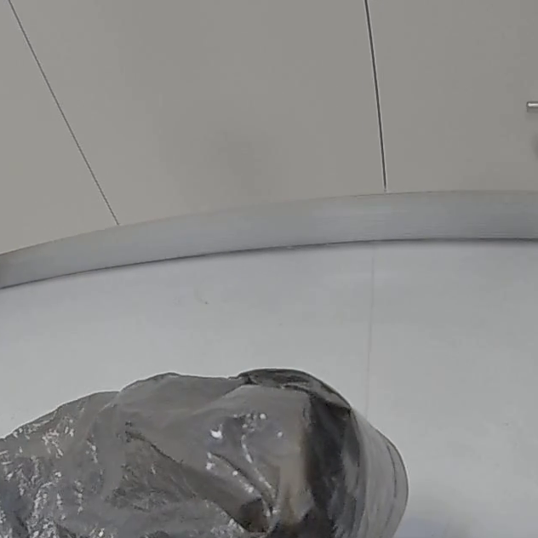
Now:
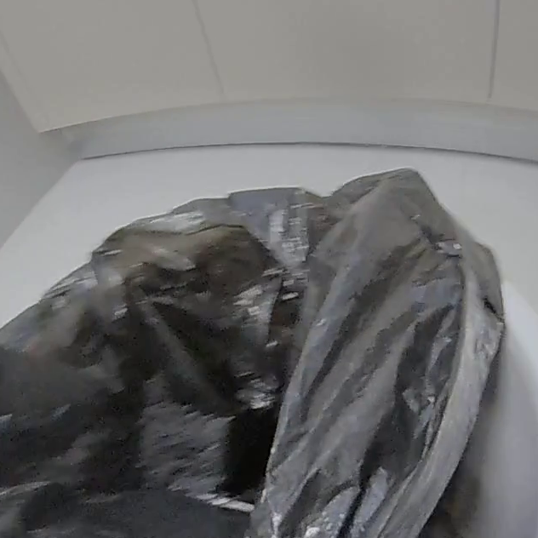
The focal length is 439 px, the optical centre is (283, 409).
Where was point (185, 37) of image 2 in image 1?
[70, 165]
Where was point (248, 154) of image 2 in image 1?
[157, 273]
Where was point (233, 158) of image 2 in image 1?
[142, 279]
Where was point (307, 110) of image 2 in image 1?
[207, 222]
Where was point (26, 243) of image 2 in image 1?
out of view
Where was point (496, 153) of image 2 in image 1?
[406, 236]
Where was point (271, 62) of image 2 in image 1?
[158, 182]
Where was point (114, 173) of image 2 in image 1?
[29, 304]
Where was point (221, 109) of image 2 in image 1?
[123, 231]
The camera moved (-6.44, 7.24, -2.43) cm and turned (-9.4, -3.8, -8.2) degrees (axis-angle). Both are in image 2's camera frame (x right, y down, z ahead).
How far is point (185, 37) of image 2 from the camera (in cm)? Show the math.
Same point in image 1: (70, 165)
Lens distortion: too large to triangulate
Depth ≈ 49.2 cm
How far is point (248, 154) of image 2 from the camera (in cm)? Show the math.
Same point in image 1: (157, 273)
Lens distortion: too large to triangulate
Depth ≈ 68.5 cm
